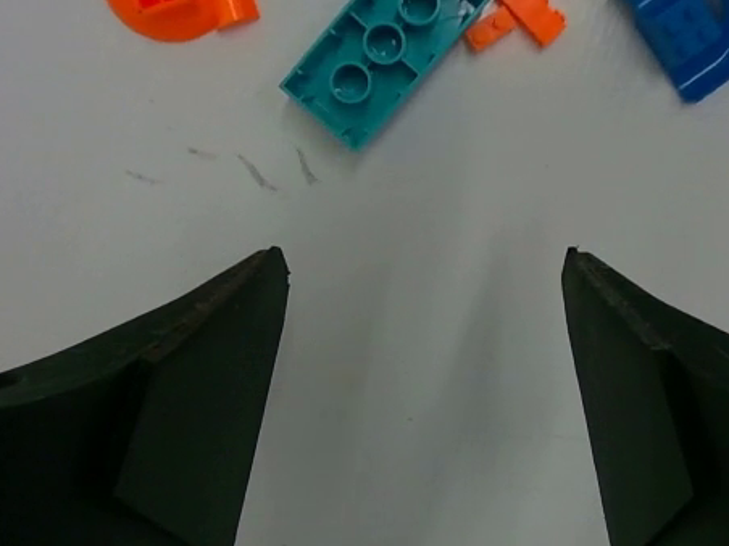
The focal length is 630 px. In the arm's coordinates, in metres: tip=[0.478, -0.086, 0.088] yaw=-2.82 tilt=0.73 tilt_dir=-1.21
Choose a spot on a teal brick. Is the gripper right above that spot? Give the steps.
Teal brick: pixel (384, 41)
Going straight down, the gripper lands at: (438, 212)
Offset right in the image: about -0.016 m
Offset up in the image: about 0.059 m
Image right, in the arm's axes = (cos(yaw), sin(yaw)) = (cos(-2.82), sin(-2.82)) = (-0.949, -0.316)
Image up, in the arm's axes = (-sin(yaw), cos(yaw)) = (0.316, -0.949)
Move = offset right * image right + offset up * image up = -0.016 * (-0.949, -0.316) + 0.059 * (0.316, -0.949) = (0.034, -0.051) m
Goal = tip + move = (0.478, -0.086) + (0.034, -0.051) = (0.512, -0.137) m
Length of the move = sqrt(0.034^2 + (-0.051)^2) = 0.061 m
Lined up (within 0.02 m)? 0.061 >= 0.02, so no
